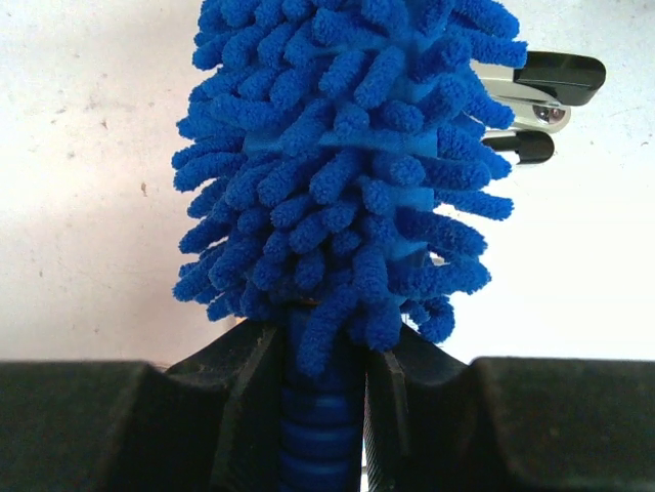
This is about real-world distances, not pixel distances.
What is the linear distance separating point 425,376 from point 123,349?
28.0cm

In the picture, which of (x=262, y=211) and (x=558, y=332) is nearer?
(x=262, y=211)

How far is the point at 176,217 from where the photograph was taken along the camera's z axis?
0.31m

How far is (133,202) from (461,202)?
276 mm

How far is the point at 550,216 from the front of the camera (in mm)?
327

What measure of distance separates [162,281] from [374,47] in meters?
0.26

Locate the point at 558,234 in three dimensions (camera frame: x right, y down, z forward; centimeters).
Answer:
(18.8, -0.9, 32.5)

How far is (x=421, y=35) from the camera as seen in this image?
3.53 inches

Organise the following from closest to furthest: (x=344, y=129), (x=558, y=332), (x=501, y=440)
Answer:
(x=501, y=440)
(x=344, y=129)
(x=558, y=332)

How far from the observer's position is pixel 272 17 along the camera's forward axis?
9.6 cm

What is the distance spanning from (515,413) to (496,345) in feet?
1.00

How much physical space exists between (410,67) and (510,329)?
273mm

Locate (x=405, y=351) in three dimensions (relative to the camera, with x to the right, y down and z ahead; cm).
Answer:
(1.7, 2.3, 8.8)

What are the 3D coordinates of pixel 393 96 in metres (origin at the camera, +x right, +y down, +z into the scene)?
(0.015, -0.034, 0.092)

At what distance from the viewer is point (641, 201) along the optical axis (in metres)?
0.33

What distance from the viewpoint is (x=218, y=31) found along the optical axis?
10.7cm

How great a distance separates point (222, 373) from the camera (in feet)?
0.25

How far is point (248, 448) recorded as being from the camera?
2.65 inches

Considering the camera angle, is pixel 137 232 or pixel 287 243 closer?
pixel 287 243

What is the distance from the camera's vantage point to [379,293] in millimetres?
90

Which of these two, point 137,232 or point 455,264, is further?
point 137,232

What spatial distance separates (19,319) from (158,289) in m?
0.10

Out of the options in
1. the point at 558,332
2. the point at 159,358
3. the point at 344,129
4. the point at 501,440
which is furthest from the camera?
the point at 558,332
